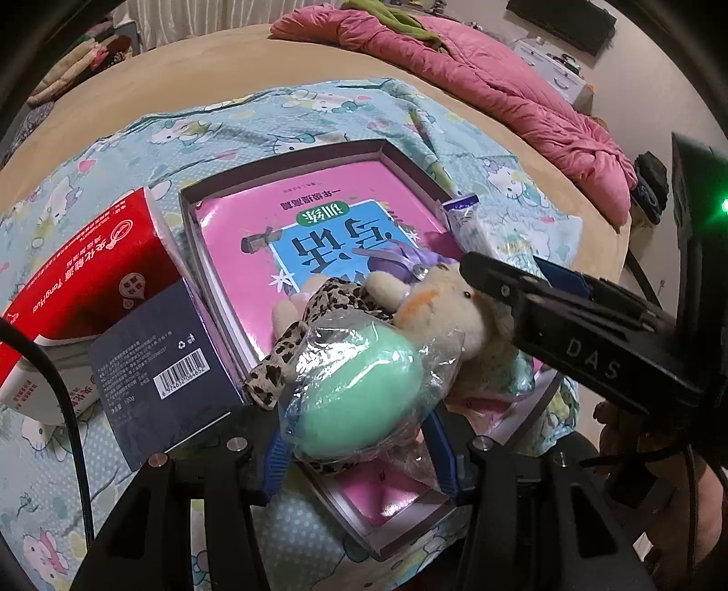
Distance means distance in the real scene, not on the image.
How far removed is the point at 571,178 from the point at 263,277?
26.80 inches

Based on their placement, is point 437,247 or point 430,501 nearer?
point 430,501

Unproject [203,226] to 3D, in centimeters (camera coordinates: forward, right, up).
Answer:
(19.6, -13.1, 7.6)

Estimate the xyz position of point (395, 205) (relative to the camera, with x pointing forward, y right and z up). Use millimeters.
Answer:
(259, 33, 111)

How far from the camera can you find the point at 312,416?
9.1cm

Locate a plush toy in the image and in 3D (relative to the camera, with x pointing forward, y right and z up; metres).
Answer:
(446, 309), at (0.127, 0.040, 0.004)

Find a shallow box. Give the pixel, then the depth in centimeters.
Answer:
(291, 175), 24.2 centimeters

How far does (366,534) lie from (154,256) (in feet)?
0.64

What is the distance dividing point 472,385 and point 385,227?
0.16 meters

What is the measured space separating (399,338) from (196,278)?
13.8cm

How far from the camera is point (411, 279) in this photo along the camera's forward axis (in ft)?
0.51

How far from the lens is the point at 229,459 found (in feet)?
0.22

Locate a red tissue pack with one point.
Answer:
(91, 273)

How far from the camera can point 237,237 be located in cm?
20.3

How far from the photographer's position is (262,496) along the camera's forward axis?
0.06m

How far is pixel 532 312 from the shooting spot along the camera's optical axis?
82 millimetres

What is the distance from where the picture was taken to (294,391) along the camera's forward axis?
0.313 ft

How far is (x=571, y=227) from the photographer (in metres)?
0.28

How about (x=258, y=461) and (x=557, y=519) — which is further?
(x=258, y=461)

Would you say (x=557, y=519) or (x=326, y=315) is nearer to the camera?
(x=557, y=519)
